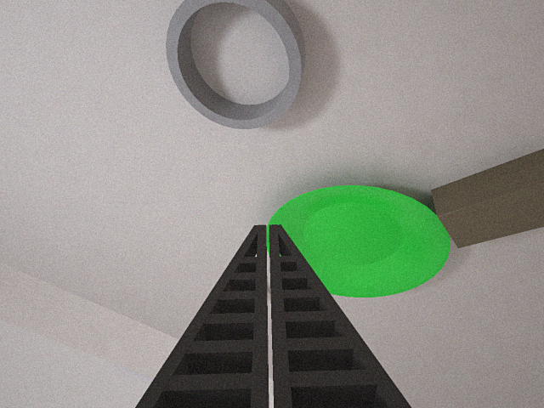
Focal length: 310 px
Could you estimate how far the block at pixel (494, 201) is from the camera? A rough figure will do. 23 cm
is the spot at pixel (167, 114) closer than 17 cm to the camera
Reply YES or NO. NO
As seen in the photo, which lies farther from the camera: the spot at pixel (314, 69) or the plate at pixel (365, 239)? the plate at pixel (365, 239)
